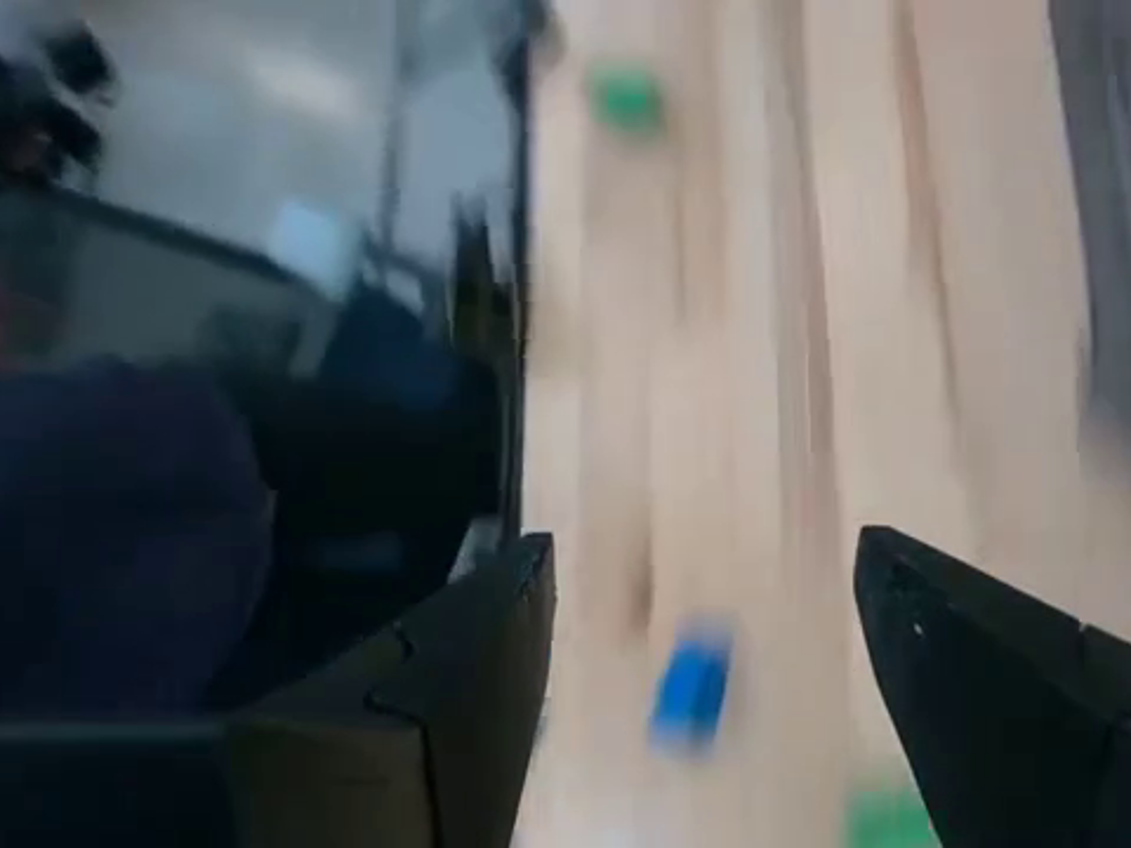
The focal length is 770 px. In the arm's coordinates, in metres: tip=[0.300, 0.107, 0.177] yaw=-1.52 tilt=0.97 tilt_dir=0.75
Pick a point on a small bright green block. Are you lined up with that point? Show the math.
Small bright green block: pixel (623, 85)
Where the gripper would land if it went straight down: (1066, 628)
Offset right in the picture ≈ -0.152 m
Offset up in the picture ≈ 0.275 m
Picture right, in the arm's axes = (cos(yaw), sin(yaw)) = (cos(-1.52), sin(-1.52)) = (0.051, -0.999)
Picture up, in the arm's axes = (-sin(yaw), cos(yaw)) = (0.999, 0.051)
Move = offset right × picture right + offset up × picture up = -0.152 × (0.051, -0.999) + 0.275 × (0.999, 0.051) = (0.267, 0.166) m
New position = tip + move = (0.300, 0.107) + (0.267, 0.166) = (0.567, 0.273) m
Length of the move = √(0.267² + 0.166²) = 0.314 m
Lined up (within 0.02 m)? 0.314 ≥ 0.02, so no
